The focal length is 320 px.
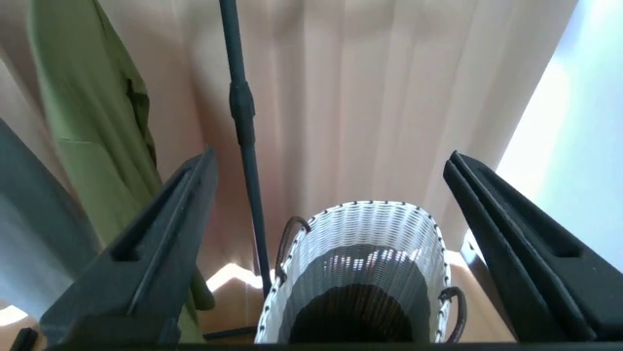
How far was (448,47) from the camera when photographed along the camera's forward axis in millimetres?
706

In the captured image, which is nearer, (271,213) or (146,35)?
(146,35)

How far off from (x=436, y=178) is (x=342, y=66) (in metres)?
0.486

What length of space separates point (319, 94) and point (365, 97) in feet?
0.369

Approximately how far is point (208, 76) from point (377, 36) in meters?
0.349

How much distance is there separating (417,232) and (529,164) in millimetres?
380

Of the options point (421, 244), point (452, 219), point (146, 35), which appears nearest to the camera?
point (146, 35)

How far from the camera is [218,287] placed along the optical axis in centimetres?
100.1

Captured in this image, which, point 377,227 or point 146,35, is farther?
point 377,227

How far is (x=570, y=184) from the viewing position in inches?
29.83

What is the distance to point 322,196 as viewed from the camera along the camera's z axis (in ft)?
2.935

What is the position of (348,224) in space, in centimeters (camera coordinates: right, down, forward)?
(8.8, 11.0, 74.9)

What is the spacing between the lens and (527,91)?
2.526 ft

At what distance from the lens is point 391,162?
2.892ft

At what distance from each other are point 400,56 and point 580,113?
433 millimetres

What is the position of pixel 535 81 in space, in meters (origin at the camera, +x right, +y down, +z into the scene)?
(0.540, -0.232, 0.753)

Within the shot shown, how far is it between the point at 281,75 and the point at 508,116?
23.43 inches

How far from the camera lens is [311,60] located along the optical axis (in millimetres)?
643

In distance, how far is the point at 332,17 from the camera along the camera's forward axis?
1.970ft

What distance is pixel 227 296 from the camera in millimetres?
974

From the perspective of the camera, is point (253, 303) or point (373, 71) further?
point (253, 303)

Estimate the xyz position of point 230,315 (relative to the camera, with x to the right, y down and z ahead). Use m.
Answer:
(-0.236, 0.404, 0.934)

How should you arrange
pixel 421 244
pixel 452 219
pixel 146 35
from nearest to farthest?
pixel 146 35
pixel 421 244
pixel 452 219
